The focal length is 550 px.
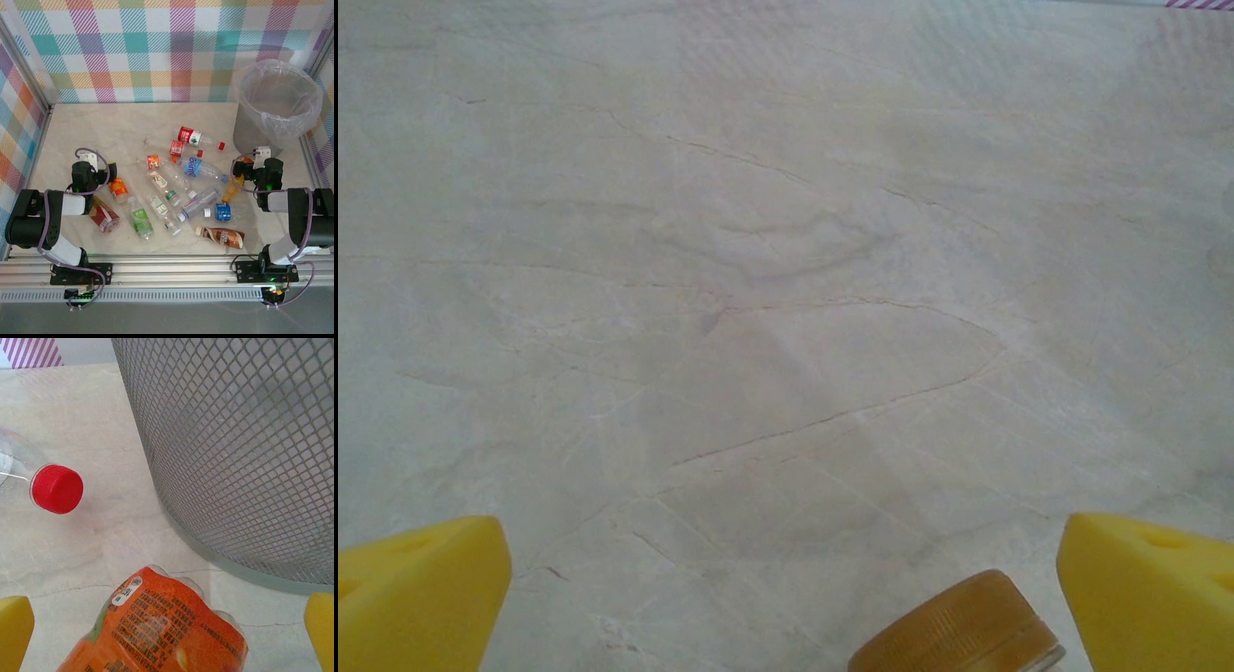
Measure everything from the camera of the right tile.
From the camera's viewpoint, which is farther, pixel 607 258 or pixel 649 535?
pixel 607 258

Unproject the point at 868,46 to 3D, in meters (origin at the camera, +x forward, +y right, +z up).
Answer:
(0.317, 0.052, 0.169)

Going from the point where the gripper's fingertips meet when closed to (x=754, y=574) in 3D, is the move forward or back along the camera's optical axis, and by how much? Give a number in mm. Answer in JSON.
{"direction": "forward", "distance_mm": 48}

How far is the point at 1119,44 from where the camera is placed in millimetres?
337

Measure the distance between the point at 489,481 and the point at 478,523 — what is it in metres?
0.076

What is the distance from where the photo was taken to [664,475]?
0.511 ft

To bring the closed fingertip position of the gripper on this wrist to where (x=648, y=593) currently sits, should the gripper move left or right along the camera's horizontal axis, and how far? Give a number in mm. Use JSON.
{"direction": "left", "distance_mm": 33}

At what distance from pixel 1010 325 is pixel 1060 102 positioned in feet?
0.552

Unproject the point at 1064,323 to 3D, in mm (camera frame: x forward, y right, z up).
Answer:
(197, 104, 5)

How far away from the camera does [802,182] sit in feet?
0.780

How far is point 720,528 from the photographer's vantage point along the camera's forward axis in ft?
0.484

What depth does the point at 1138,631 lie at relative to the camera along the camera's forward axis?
0.075 metres

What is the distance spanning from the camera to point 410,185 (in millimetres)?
224

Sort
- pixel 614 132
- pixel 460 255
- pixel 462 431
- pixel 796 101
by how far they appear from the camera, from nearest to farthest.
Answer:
pixel 462 431 < pixel 460 255 < pixel 614 132 < pixel 796 101

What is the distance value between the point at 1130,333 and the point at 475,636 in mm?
212

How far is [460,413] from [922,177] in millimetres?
202

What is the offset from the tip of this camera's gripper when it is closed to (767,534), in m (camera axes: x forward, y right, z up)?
(0.055, -0.004, -0.018)

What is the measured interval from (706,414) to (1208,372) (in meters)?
0.172

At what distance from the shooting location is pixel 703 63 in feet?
0.966

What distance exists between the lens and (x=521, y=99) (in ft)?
0.868

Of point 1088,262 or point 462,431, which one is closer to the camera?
point 462,431

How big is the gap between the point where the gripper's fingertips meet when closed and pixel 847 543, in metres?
0.061

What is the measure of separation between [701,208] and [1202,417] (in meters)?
0.192

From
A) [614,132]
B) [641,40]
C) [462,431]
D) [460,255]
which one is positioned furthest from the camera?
[641,40]

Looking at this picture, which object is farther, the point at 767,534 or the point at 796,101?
the point at 796,101

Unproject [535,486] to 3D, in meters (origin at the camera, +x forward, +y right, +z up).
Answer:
(0.152, -0.067, -0.041)

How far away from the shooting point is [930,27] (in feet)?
1.104
